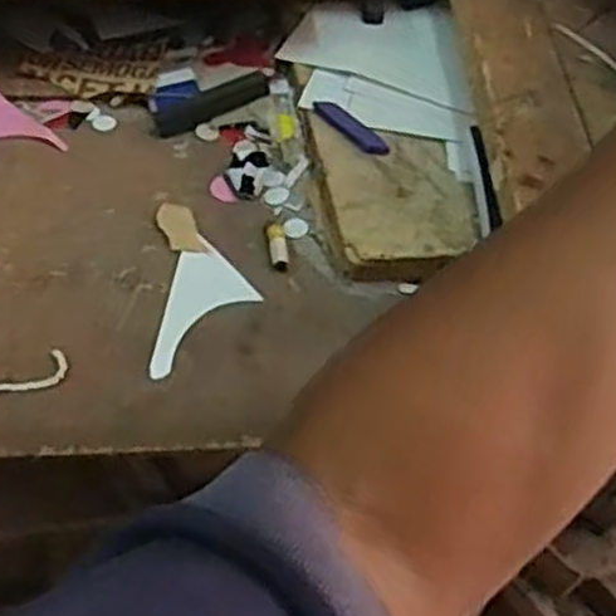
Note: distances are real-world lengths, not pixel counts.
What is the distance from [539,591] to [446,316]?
1.622ft

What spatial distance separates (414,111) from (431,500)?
0.766 feet

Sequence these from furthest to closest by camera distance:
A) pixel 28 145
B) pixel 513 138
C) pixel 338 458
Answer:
pixel 28 145, pixel 513 138, pixel 338 458

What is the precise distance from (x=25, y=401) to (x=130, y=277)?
7.2cm

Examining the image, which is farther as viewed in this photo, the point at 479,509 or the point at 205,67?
the point at 205,67

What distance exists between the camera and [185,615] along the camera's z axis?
0.215 m

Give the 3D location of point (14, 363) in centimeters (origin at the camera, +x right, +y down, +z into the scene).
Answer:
(-11.7, 2.2, 34.9)

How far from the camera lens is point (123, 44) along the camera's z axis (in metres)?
0.476

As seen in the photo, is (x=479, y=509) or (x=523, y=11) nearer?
(x=479, y=509)

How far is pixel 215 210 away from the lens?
0.411 meters

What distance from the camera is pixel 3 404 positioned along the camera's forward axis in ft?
1.104

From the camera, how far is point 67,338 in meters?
0.358

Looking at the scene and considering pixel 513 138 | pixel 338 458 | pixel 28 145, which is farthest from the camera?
pixel 28 145

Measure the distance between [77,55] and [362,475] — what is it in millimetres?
309

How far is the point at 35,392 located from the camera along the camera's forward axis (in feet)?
1.117

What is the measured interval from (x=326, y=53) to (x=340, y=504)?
0.284m

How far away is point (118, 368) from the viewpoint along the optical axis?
35.1 cm

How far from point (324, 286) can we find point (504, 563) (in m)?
0.146

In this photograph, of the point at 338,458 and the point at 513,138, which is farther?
the point at 513,138

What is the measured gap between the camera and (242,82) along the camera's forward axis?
0.458 m

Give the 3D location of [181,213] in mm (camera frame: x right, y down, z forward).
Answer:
(-59, -44, 405)

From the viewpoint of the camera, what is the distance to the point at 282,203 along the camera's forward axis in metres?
0.419

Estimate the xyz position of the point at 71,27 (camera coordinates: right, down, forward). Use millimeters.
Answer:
(-133, -158, 480)
